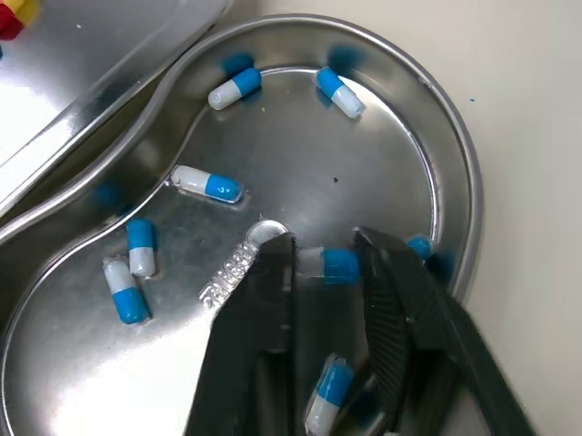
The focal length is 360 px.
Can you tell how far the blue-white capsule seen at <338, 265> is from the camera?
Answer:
Roughly 0.100 m from the viewpoint.
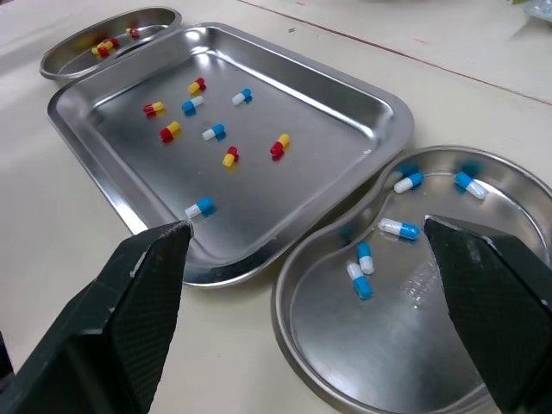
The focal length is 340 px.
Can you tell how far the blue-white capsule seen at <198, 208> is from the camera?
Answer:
Roughly 0.238 m from the viewpoint.
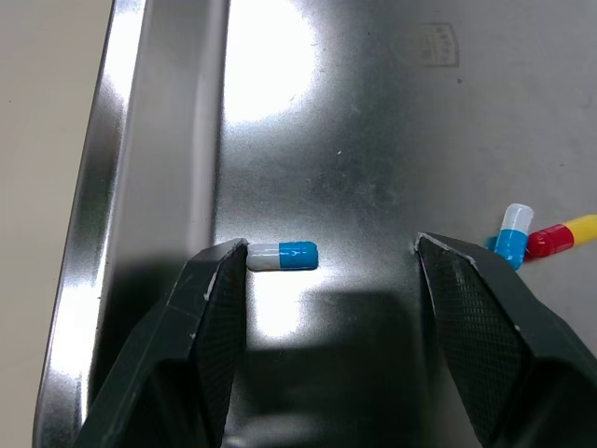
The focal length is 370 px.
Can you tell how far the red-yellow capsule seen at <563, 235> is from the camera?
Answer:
Roughly 0.098 m from the viewpoint.
